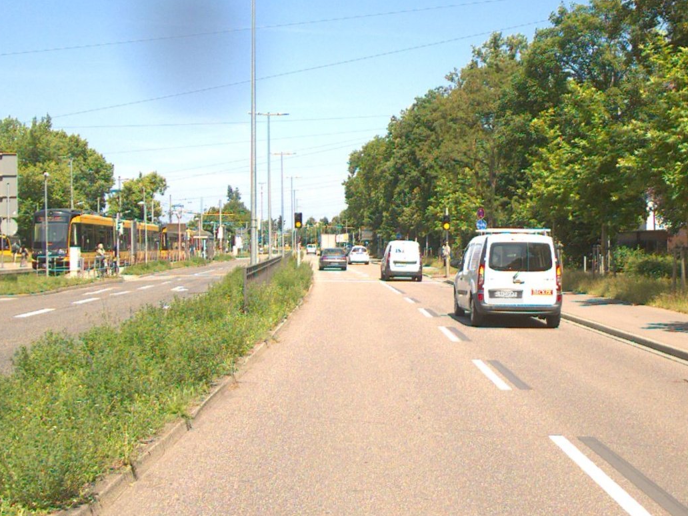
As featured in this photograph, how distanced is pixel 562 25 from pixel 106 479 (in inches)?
1952

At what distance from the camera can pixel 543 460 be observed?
7898 millimetres

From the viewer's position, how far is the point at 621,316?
22.1 meters

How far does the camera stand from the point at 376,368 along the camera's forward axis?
13677 mm

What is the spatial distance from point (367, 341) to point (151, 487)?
10589mm

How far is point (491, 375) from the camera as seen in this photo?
12.9 metres

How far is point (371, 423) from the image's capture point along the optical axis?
9.51m

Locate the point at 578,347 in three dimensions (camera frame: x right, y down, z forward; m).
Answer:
(3.67, 1.35, 16.77)

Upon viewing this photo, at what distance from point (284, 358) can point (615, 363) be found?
454cm

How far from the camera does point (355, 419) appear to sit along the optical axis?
9645mm

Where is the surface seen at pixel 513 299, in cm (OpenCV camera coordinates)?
(323, 75, 2043)

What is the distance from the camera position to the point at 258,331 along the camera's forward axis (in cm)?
1648

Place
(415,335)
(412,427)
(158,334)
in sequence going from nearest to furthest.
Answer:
(412,427)
(158,334)
(415,335)

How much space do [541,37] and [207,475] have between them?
168 feet

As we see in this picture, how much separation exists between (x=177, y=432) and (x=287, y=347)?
775 cm

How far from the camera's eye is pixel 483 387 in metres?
12.0

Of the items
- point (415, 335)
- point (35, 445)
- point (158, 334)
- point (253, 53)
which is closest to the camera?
point (35, 445)

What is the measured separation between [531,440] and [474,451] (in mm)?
654

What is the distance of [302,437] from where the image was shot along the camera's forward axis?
878cm

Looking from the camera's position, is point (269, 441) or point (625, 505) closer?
point (625, 505)

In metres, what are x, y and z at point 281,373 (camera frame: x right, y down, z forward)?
(-0.76, 1.32, 13.05)

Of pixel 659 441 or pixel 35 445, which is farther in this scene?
pixel 659 441

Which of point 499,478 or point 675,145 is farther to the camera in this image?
point 675,145
